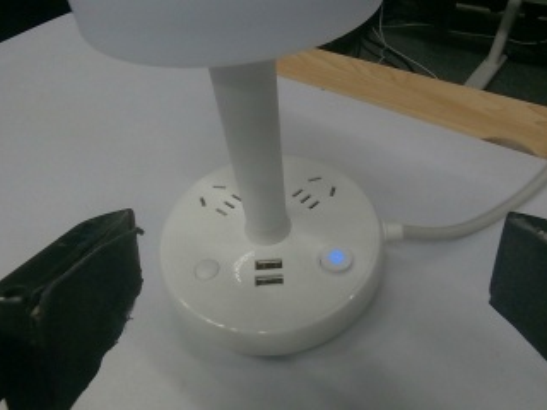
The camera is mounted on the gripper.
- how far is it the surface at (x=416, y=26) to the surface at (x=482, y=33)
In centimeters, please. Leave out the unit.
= 30.1
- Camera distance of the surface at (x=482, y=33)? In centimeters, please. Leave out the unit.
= 170.8
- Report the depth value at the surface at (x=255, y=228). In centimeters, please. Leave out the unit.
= 18.2
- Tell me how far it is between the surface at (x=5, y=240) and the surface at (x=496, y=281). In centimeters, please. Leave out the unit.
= 27.6
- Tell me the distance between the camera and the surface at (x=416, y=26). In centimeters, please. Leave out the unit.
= 180.0
